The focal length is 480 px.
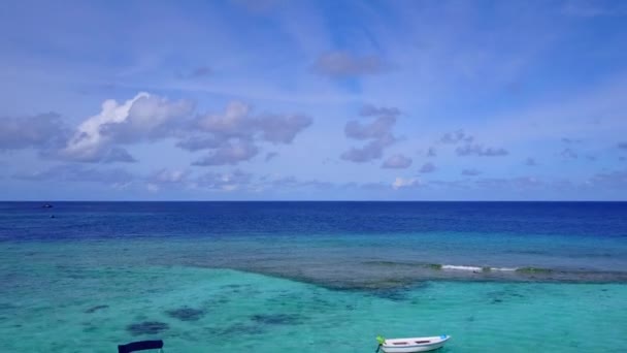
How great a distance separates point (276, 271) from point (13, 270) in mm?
20308

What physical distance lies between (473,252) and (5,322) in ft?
142

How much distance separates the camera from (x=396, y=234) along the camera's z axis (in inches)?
2965

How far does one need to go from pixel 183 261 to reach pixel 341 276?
15635 millimetres

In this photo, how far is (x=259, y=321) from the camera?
80.5ft

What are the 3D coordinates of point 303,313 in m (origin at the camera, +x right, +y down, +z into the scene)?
(-0.53, 7.41, 26.12)

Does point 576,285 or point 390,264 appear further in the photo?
point 390,264

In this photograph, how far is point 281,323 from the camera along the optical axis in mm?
24234

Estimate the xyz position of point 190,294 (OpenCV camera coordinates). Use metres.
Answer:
(-7.73, 7.41, 30.23)

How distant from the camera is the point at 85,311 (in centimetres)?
2591

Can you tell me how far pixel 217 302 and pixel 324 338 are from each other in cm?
864

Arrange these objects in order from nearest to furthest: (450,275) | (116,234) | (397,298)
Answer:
1. (397,298)
2. (450,275)
3. (116,234)

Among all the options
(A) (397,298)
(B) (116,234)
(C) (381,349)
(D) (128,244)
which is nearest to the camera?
(C) (381,349)

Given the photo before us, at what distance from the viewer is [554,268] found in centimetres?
4066

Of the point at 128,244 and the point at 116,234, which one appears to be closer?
the point at 128,244

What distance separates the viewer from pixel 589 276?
122 feet

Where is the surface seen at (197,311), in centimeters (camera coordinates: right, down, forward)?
(-634, 736, 2634)

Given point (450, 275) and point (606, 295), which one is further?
point (450, 275)

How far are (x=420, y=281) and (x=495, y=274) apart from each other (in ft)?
24.2

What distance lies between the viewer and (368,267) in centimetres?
4112

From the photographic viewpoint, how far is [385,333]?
2275 centimetres

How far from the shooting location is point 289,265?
138ft

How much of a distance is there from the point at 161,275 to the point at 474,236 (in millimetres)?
49543
